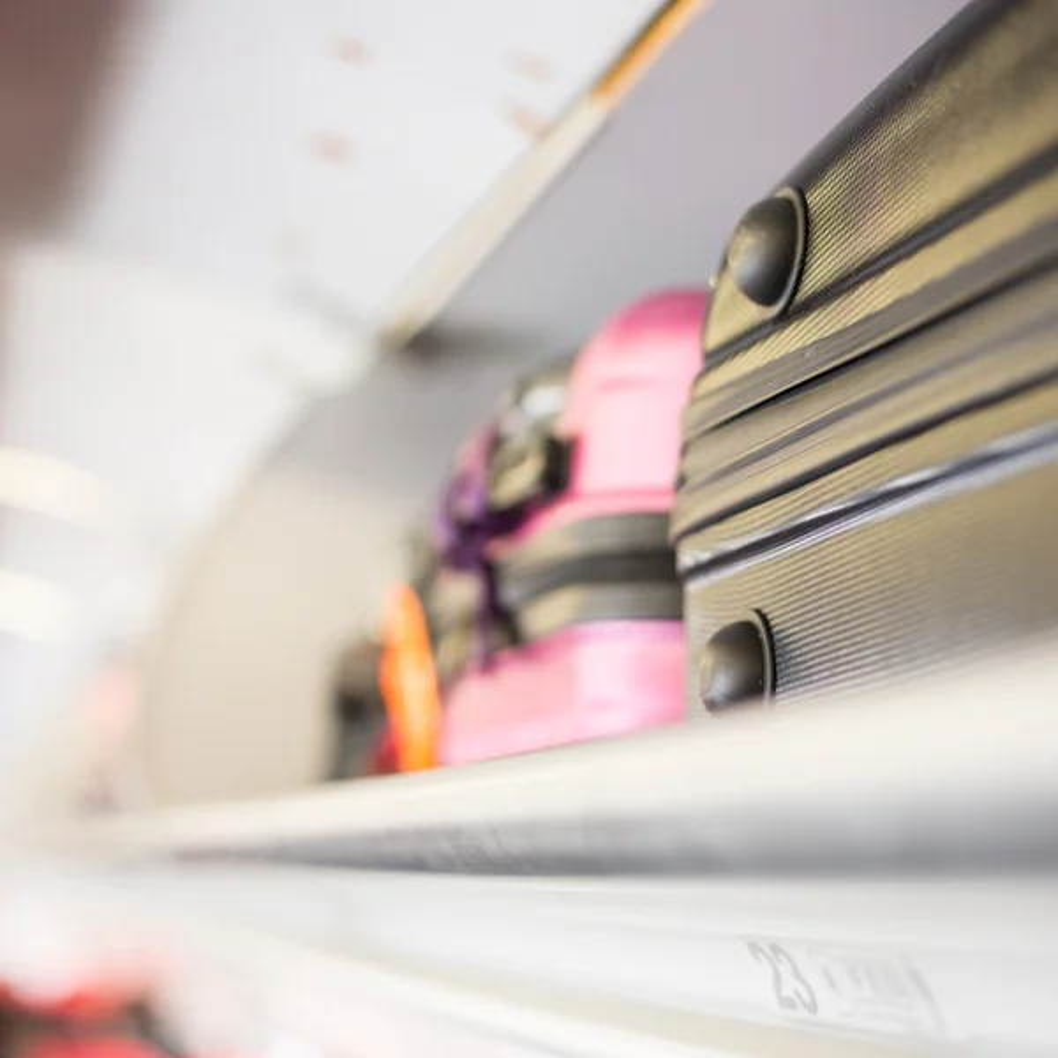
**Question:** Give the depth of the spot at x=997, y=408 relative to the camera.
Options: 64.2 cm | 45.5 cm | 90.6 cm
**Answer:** 64.2 cm

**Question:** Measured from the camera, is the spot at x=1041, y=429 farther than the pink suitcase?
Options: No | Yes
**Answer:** No

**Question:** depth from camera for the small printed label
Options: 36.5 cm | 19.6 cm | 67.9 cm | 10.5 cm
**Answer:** 67.9 cm

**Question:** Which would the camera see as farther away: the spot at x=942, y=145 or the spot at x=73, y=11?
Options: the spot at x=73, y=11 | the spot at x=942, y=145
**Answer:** the spot at x=73, y=11

